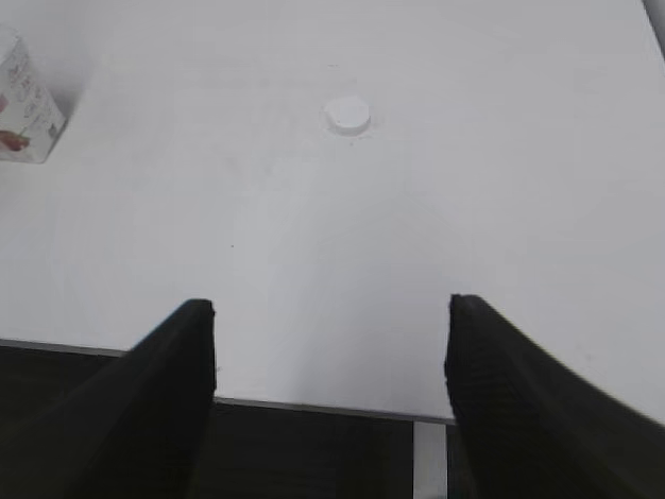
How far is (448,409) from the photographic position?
0.338 m

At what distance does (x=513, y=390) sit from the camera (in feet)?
0.277

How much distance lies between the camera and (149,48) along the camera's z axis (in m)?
0.511

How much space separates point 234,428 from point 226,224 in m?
0.724

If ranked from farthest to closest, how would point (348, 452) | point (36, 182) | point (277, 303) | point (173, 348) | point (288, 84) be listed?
1. point (348, 452)
2. point (288, 84)
3. point (36, 182)
4. point (277, 303)
5. point (173, 348)

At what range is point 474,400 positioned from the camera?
104 mm

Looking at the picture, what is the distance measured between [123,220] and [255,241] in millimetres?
104

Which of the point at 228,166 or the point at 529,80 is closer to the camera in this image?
the point at 228,166

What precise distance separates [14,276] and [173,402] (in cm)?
34.8

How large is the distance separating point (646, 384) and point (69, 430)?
0.374 metres

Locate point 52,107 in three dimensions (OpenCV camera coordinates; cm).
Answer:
(-23.2, -11.8, 43.4)

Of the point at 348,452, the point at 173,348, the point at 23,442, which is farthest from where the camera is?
the point at 348,452

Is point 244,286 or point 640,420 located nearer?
point 640,420

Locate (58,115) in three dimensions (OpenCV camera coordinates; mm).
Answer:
(-233, -115, 446)

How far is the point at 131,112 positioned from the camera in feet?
1.530

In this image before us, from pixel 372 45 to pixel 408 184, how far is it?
7.04 inches

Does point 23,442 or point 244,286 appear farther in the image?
point 244,286

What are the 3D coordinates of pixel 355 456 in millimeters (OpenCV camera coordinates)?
(43, 387, 1000)

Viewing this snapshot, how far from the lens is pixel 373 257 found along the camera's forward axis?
394mm

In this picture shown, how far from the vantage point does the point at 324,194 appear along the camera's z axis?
0.424 m

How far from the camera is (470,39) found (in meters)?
0.528

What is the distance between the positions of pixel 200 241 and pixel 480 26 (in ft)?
1.219

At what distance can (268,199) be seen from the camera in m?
0.421
